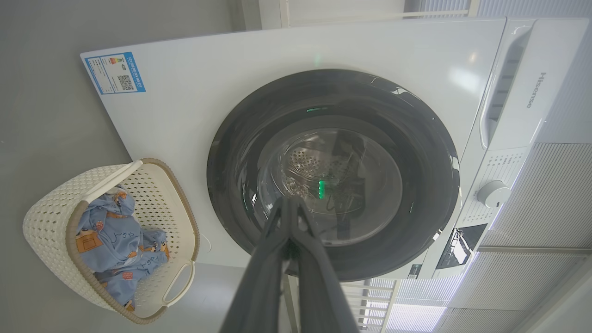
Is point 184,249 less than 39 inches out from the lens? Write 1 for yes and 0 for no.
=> 1
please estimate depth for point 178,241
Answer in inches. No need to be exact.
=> 22 inches
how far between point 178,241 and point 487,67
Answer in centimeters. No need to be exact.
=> 71 centimeters
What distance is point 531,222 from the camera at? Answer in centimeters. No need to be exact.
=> 158 centimeters
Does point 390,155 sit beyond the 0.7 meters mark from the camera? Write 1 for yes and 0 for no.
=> 0
